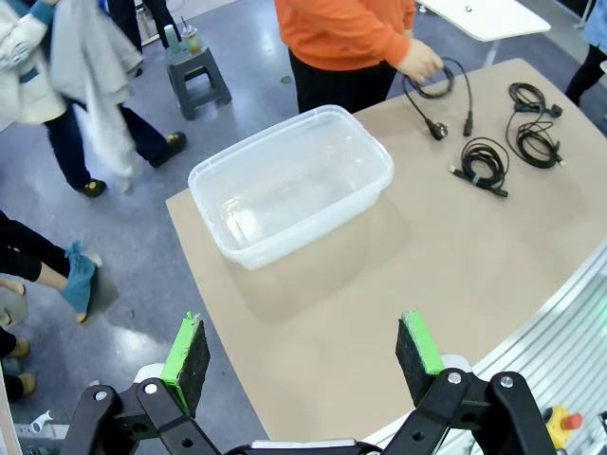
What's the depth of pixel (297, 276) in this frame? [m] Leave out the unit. 0.616
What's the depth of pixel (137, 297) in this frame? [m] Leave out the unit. 1.547
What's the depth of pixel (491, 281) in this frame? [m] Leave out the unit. 0.584
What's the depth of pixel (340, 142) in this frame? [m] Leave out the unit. 0.689
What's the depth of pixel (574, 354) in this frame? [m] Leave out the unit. 0.623
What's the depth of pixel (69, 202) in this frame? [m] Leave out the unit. 1.841
